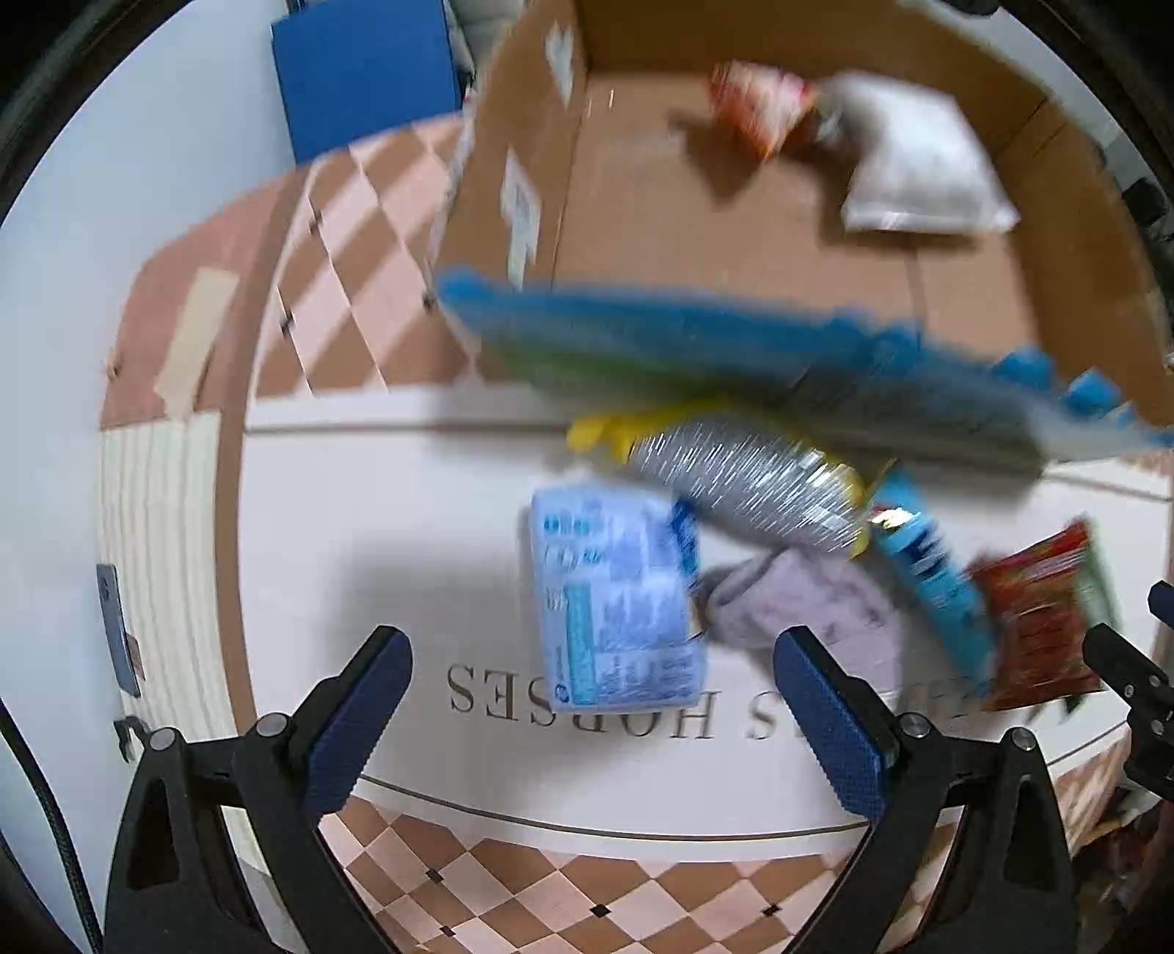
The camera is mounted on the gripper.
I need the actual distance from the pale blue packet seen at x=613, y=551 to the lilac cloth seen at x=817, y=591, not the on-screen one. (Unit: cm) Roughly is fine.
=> 9
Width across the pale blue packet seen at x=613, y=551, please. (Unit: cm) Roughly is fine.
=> 6
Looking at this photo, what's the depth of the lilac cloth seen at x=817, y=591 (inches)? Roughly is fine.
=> 7
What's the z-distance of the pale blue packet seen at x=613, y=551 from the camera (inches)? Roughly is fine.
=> 7
